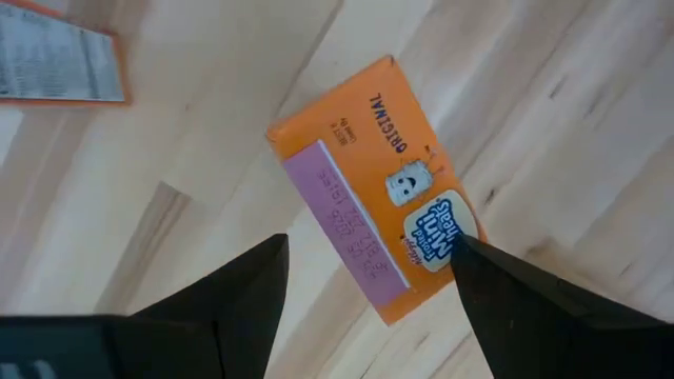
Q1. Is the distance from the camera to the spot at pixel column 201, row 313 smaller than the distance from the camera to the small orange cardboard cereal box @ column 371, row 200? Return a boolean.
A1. true

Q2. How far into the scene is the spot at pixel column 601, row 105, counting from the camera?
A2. 209 millimeters

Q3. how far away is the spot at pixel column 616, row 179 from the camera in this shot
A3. 221 millimeters

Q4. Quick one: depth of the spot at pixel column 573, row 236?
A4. 232 millimeters

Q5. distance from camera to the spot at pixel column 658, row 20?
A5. 196 millimeters

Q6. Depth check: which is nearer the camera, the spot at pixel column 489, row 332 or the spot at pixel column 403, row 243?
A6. the spot at pixel column 489, row 332

